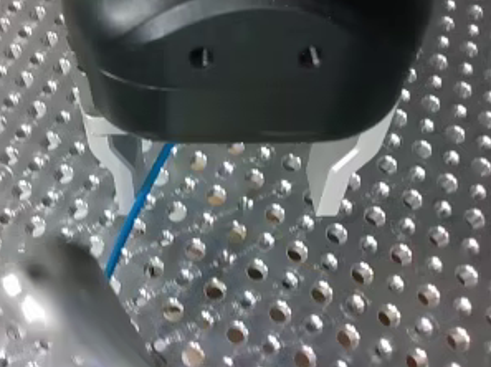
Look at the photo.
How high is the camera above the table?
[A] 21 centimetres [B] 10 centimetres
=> A
